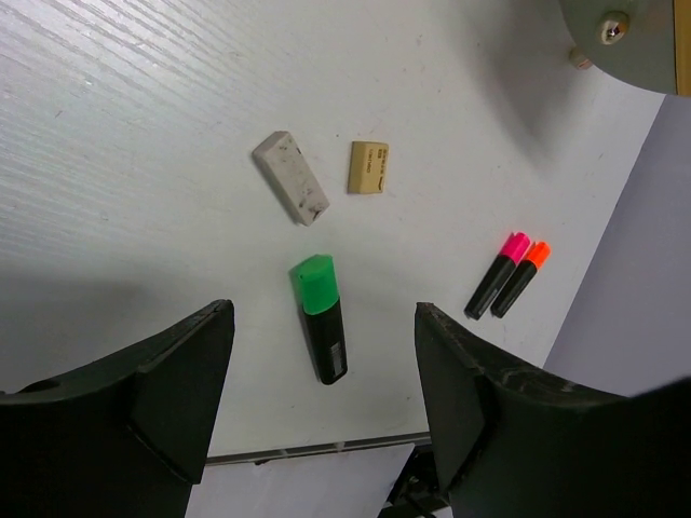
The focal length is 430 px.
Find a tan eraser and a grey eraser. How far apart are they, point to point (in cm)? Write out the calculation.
Tan eraser: at (369, 168), depth ≈ 26.9 cm
Grey eraser: at (289, 192), depth ≈ 23.5 cm
Offset in the image plane ≈ 5.1 cm
Depth offset = 26.9 − 23.5 = 3.4 cm
Total distance = √(offset in the image plane² + depth offset²) = √(5.1² + 3.4²) = 6.1 cm
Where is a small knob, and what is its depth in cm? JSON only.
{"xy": [612, 27], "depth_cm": 32.2}
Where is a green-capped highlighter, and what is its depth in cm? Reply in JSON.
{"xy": [321, 316], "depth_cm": 27.9}
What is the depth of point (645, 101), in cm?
62.2
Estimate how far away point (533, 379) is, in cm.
8.0
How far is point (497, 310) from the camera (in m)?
0.487
